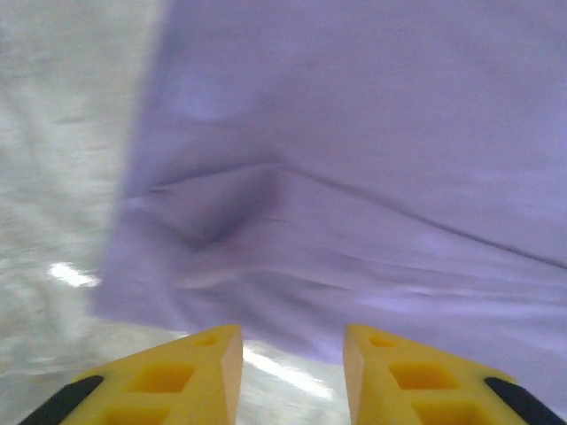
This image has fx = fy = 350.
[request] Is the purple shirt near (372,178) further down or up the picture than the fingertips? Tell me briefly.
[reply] In the picture, the purple shirt near (372,178) appears further up.
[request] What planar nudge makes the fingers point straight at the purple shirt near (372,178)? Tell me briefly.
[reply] Roughly 0.043 metres to the right and 0.008 metres up.
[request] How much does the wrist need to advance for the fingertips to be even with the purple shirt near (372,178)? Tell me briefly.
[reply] 0.108 metres ahead.
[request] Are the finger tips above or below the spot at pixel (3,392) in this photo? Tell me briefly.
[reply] In the photo, the finger tips are above the spot at pixel (3,392).
